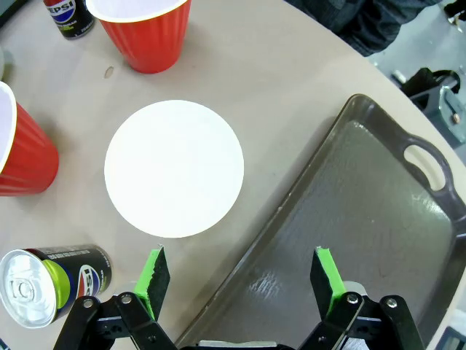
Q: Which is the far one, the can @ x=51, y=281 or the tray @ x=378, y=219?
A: tray
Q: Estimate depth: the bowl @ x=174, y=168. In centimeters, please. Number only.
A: 20.4
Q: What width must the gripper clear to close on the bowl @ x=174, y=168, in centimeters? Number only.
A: 11.3
